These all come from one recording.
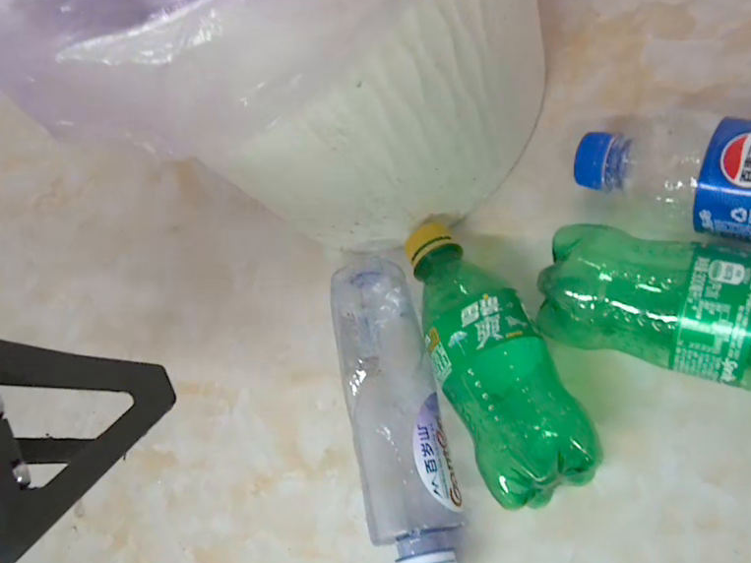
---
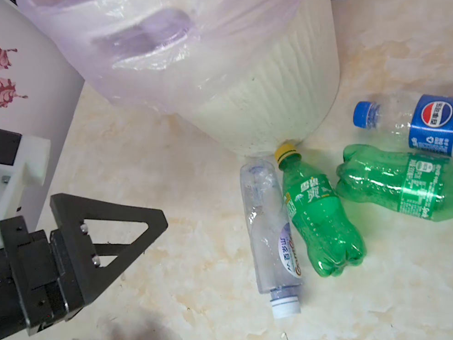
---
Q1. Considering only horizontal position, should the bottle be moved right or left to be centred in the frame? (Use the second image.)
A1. left

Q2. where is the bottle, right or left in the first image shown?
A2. right

